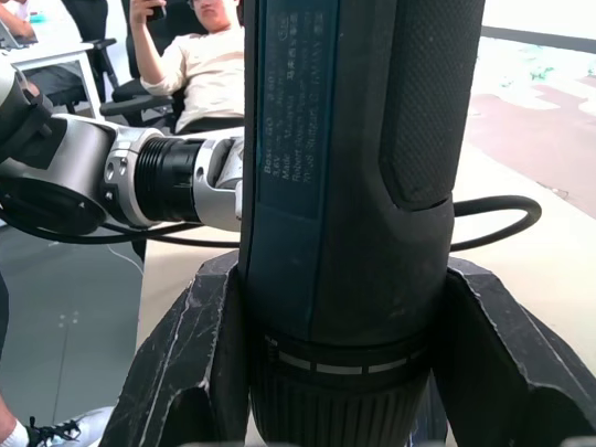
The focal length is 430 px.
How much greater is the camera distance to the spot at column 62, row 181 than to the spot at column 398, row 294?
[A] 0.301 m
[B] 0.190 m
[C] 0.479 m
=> [B]
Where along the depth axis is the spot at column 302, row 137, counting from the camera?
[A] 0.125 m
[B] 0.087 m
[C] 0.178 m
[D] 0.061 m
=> [D]
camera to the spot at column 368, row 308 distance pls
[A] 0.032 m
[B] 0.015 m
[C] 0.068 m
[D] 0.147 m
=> [C]
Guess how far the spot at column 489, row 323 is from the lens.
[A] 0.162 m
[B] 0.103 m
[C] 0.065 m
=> [C]
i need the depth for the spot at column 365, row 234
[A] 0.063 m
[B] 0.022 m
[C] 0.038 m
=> [A]
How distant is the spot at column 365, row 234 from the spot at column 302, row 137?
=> 0.017 m.
